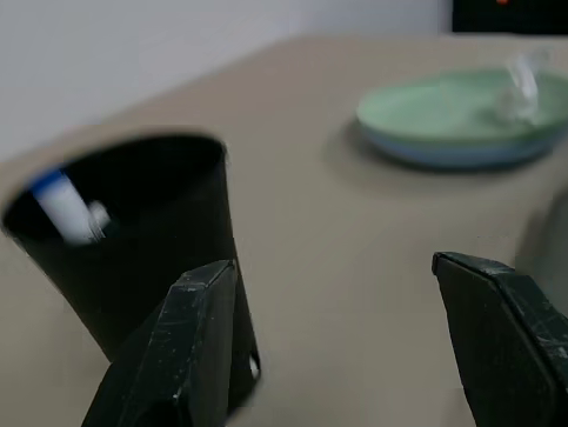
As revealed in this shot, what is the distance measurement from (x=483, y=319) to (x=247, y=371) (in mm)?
151

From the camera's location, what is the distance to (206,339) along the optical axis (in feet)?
0.233

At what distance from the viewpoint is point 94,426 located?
0.058 metres

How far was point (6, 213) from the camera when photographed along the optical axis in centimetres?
16.1

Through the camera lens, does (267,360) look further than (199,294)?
Yes

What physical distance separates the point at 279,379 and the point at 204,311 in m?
0.156

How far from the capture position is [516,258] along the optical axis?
261 mm

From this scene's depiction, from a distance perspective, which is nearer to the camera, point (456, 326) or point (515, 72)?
point (456, 326)

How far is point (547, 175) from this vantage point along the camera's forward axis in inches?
13.02

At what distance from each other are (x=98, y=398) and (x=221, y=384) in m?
0.024

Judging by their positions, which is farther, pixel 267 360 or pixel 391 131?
pixel 391 131

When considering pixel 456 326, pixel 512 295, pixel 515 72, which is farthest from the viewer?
pixel 515 72

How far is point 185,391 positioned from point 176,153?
15.0 cm

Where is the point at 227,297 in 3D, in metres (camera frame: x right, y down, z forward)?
(-0.011, 0.017, 0.093)

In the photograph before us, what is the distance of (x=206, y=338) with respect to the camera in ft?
0.234

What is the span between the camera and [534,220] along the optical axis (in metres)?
0.288

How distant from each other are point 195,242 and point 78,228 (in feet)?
0.183

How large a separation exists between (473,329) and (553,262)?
0.571 feet

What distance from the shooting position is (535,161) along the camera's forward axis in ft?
1.150

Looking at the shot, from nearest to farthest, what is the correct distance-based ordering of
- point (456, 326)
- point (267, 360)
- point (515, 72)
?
point (456, 326), point (267, 360), point (515, 72)

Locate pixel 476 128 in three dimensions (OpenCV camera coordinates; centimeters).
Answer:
(17.0, -7.5, 40.6)

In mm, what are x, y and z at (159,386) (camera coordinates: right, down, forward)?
(-16, 23, 61)

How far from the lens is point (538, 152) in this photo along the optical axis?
344mm
